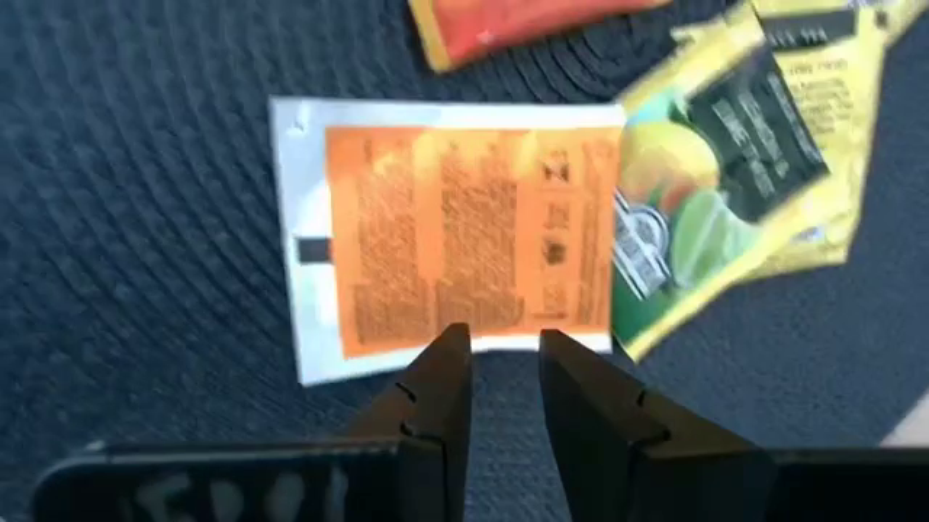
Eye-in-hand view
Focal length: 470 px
the orange packet at column 457, row 239 fingertip range (metres) = 0.03
TCP to the yellow-green packet at column 741, row 160 along tool axis (metres) = 0.03
offset from gripper axis to the yellow-green packet at column 741, row 160 (metres; use signs: + is left and up) = -0.06, +0.04
